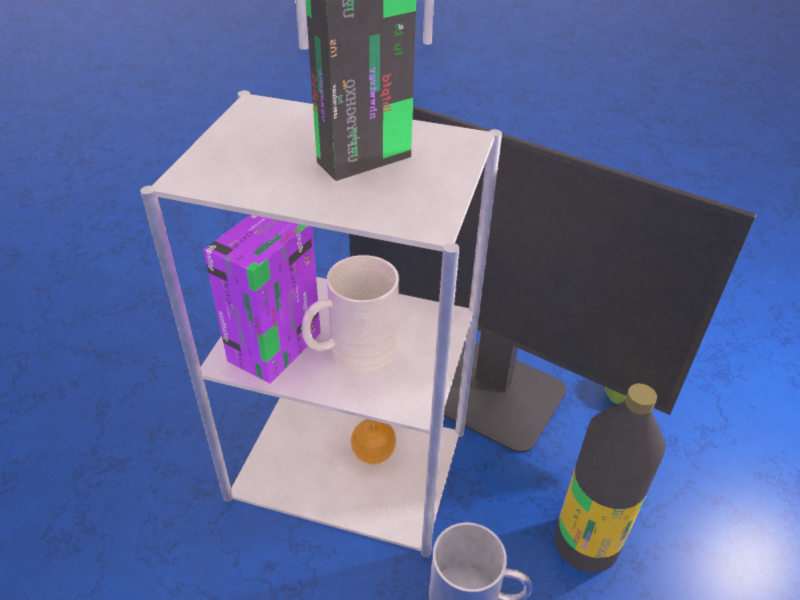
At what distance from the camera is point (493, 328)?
107.4cm

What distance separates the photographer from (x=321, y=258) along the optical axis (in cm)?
142.4

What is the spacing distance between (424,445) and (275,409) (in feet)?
0.799

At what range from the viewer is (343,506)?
1.007 metres

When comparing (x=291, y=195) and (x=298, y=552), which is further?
(x=298, y=552)

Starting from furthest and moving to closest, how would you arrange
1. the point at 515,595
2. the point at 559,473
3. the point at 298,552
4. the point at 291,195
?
the point at 559,473 → the point at 298,552 → the point at 515,595 → the point at 291,195

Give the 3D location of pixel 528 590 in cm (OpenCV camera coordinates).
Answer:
(15.4, 34.9, 85.9)

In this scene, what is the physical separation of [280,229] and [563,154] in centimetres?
34.3

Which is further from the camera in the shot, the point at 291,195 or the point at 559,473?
the point at 559,473

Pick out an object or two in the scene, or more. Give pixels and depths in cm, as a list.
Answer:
- box [263,292]: 74.9 cm

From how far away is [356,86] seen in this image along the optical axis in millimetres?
635

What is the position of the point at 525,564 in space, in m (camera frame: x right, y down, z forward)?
(0.167, 0.353, 0.954)

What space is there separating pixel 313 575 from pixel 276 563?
0.053 metres

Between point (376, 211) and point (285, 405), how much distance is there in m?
0.571

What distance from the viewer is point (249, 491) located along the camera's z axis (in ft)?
3.352

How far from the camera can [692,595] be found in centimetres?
92.6

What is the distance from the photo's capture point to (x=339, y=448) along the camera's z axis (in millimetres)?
1079

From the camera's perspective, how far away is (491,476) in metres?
1.055
